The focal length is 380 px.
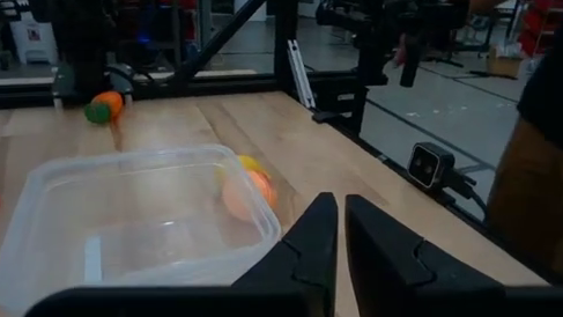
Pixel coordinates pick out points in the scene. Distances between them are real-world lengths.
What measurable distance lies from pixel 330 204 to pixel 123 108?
2.114ft

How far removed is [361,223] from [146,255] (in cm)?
30.1

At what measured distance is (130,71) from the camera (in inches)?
27.38

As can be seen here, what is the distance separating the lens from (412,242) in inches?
2.85

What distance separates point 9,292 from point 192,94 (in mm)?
558

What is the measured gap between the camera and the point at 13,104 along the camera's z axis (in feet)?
2.10

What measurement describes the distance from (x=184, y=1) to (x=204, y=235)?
3.28 meters

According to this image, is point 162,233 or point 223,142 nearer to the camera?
point 162,233

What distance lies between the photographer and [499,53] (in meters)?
4.21

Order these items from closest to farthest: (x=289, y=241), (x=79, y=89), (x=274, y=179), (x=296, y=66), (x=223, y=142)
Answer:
(x=289, y=241), (x=274, y=179), (x=223, y=142), (x=79, y=89), (x=296, y=66)

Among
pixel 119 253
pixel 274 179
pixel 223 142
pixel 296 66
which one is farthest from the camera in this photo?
pixel 296 66

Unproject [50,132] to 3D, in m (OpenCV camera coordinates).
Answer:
(-0.334, -0.038, 0.562)

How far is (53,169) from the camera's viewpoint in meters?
0.33

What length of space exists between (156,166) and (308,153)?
242 mm

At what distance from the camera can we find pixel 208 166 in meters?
0.38

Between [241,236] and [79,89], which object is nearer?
[241,236]

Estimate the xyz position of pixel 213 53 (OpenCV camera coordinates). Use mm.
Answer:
(-130, -201, 722)

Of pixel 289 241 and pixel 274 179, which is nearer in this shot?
pixel 289 241

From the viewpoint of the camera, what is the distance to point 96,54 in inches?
25.21

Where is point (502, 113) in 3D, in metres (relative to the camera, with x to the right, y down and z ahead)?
(1.948, -0.392, 3.150)

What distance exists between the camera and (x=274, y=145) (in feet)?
1.85

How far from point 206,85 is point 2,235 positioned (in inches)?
18.31

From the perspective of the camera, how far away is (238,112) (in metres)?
0.68
